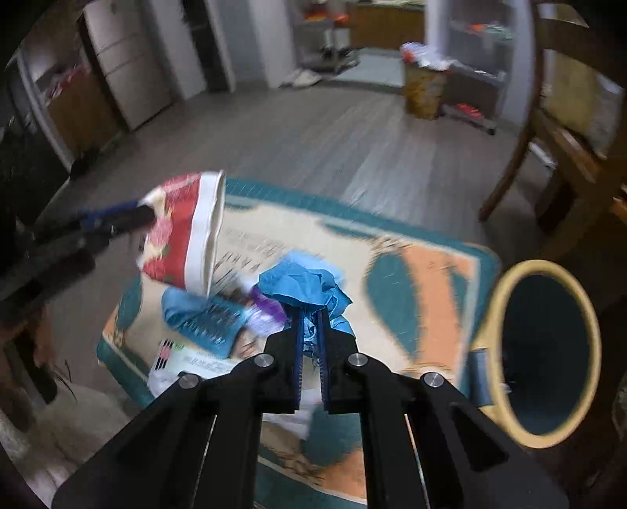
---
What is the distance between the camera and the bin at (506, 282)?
8.8 in

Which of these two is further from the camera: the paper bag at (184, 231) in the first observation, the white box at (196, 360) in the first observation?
the white box

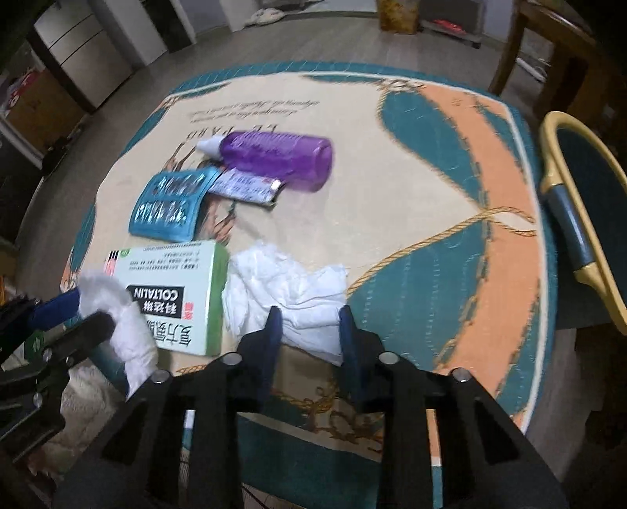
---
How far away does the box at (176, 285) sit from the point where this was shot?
5.3 in

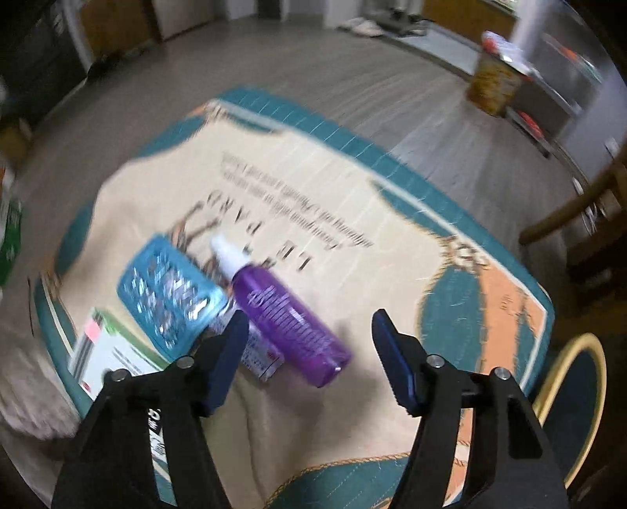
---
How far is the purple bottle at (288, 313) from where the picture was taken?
5.4 in

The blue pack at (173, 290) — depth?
6.2 in

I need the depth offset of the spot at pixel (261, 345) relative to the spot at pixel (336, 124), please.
-3.4 in

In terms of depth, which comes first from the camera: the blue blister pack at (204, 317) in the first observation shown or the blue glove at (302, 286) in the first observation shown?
the blue glove

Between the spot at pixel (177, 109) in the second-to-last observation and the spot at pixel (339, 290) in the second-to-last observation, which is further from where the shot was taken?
the spot at pixel (177, 109) in the second-to-last observation

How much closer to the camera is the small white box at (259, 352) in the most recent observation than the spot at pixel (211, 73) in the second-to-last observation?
4.8 in

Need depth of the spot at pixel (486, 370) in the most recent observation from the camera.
5.7 in

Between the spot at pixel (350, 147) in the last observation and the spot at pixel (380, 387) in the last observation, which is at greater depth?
the spot at pixel (350, 147) in the last observation

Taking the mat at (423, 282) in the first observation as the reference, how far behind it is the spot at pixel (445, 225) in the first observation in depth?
13.0 in

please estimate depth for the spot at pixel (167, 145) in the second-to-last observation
8.7 in

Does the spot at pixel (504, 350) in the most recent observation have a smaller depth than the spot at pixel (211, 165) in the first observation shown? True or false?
true

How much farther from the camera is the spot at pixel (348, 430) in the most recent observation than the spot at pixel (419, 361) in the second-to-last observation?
0.8 in

